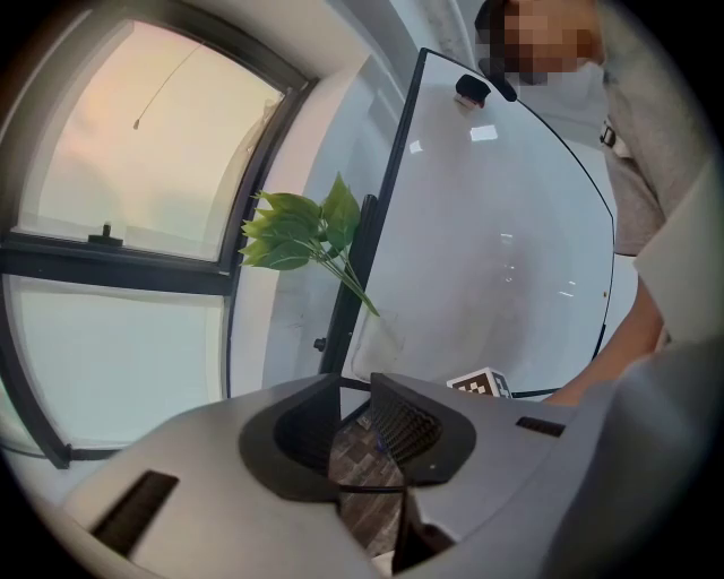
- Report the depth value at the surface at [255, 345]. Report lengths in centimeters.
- 38.3 cm
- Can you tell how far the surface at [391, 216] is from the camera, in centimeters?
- 26.3 cm
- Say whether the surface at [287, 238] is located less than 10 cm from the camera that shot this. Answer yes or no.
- No
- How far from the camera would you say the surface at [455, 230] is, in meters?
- 0.272 m
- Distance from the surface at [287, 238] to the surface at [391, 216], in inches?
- 6.5 in
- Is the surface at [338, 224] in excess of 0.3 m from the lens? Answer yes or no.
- No
